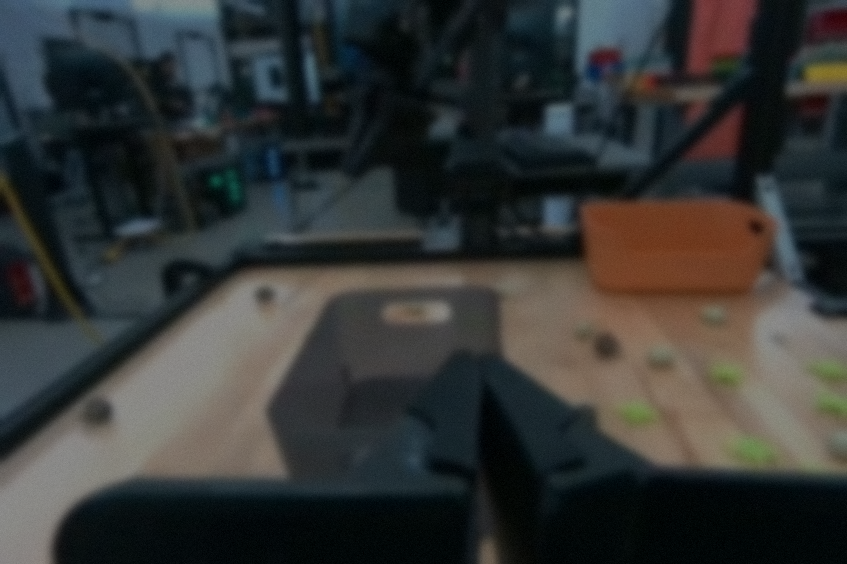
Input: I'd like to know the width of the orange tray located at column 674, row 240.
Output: approximately 20.5 cm
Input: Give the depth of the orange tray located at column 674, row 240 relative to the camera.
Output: approximately 69.5 cm
